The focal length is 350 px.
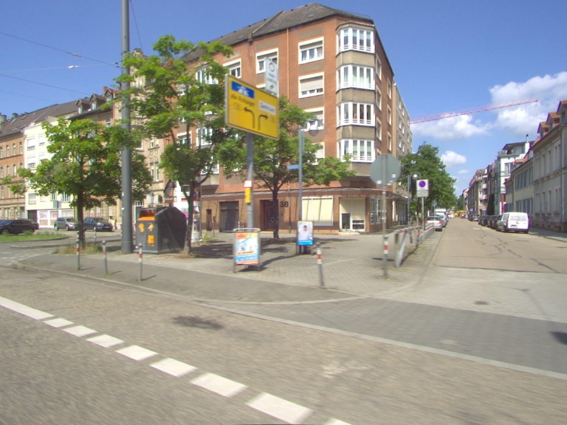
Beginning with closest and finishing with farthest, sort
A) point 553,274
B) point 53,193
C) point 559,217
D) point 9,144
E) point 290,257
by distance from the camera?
point 553,274
point 290,257
point 53,193
point 559,217
point 9,144

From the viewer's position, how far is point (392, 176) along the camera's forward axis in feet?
33.4

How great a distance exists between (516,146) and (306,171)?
219ft

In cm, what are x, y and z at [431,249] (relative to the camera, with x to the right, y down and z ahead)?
(678, 162, 1612)

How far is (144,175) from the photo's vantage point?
15220 millimetres

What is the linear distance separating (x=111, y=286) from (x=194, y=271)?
2.26 meters

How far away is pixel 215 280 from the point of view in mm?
8561

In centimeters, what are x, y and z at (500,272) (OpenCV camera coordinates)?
(590, 158, 962)

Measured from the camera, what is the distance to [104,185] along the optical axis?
47.2ft

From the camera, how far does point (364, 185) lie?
2739cm

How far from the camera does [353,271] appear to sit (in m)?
9.60

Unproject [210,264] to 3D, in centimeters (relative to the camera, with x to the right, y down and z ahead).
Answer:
(-232, 159, 1092)

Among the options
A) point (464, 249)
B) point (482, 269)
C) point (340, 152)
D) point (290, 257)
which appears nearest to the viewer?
point (482, 269)

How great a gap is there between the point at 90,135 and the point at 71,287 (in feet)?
28.9

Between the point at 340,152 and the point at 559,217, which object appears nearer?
the point at 340,152

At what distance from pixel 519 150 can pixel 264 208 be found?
5856 centimetres

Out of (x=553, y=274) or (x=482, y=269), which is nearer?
(x=553, y=274)

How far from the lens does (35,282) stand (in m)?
8.81

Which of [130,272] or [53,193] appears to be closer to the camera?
[130,272]

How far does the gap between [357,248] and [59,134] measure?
13.8 m

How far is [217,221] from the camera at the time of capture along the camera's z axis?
1303 inches

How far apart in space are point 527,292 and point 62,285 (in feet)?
34.1

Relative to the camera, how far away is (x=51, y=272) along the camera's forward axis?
10.3 m
